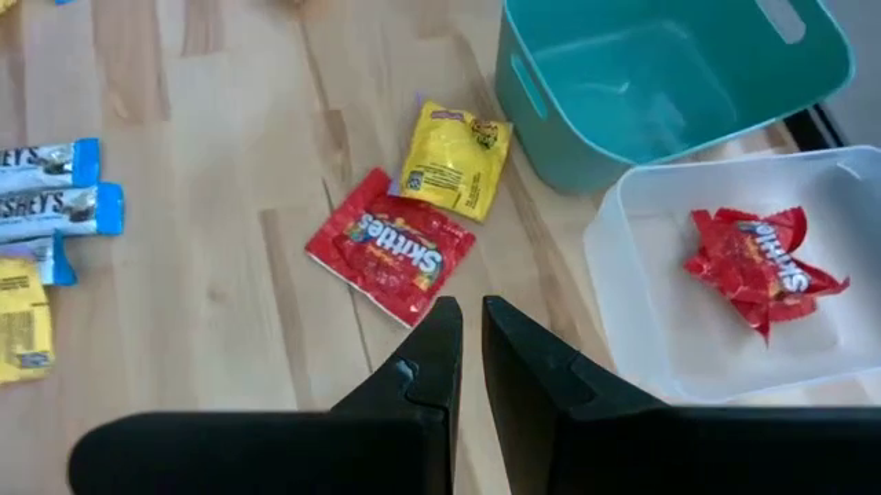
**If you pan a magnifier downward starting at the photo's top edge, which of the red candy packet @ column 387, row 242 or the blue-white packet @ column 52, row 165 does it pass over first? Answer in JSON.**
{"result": "the blue-white packet"}

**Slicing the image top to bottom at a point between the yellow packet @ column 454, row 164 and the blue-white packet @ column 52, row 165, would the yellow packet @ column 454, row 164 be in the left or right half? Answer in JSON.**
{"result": "right"}

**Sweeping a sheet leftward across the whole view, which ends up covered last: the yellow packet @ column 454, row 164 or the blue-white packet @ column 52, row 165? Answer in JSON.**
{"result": "the blue-white packet"}

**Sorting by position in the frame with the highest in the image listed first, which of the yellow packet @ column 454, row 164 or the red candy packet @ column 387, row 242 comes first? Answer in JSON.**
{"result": "the yellow packet"}

